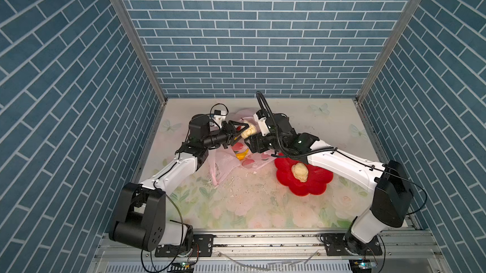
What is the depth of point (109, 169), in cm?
80.9
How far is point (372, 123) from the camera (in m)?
1.17
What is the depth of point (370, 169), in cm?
47.9
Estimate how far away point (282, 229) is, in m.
0.80
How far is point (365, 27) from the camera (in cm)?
93.7
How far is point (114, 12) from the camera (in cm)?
84.5
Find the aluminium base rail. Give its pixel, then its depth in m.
(212, 257), 0.731 m
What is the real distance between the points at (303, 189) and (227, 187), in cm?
32.3
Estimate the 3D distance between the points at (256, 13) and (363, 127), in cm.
80.5
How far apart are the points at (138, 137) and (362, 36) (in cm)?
118.0
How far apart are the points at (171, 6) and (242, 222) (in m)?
0.93
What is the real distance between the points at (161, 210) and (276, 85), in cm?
91.0
